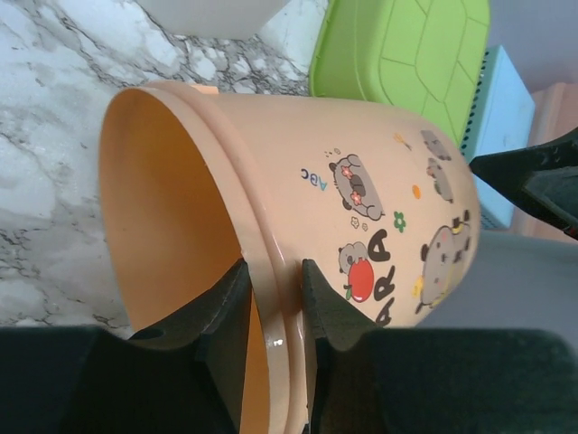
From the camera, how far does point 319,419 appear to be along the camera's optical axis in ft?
0.230

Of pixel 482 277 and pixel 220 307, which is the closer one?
pixel 220 307

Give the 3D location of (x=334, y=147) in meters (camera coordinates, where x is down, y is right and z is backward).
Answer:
(-0.038, 0.022, -0.181)

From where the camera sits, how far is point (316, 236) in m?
0.154

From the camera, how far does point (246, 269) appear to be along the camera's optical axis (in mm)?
128

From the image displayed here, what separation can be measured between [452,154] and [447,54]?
1.016 feet

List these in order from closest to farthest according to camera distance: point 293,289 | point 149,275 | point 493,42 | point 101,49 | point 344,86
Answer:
point 293,289, point 149,275, point 101,49, point 344,86, point 493,42

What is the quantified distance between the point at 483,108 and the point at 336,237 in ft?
1.761

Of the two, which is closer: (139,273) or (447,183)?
(447,183)

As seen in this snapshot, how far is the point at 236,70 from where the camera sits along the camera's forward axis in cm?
37.6

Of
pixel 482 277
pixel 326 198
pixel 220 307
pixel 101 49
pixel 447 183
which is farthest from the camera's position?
pixel 482 277

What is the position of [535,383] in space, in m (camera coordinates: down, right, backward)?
(0.014, 0.021, -0.031)

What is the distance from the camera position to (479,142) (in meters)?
0.560

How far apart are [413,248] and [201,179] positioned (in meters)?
0.142

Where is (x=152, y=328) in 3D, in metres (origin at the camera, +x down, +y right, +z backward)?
(0.023, -0.030, -0.077)

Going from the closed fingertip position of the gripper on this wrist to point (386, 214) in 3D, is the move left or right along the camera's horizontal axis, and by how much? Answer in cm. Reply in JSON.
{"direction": "right", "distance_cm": 5.6}

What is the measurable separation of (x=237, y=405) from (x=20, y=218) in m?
0.260

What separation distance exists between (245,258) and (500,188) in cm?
26.9

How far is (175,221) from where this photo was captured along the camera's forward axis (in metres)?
0.260

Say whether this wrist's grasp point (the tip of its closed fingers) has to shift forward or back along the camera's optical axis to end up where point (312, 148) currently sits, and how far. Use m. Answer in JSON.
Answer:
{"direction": "forward", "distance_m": 0.022}

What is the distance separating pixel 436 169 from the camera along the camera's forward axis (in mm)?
233

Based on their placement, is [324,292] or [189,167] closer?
[324,292]

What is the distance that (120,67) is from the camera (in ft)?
1.004

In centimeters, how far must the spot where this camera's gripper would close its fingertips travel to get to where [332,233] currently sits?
3.1

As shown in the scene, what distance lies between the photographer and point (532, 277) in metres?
0.341

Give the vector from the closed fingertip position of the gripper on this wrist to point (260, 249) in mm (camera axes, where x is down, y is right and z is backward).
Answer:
(-8, -5, 12)

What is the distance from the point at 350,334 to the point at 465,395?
42mm
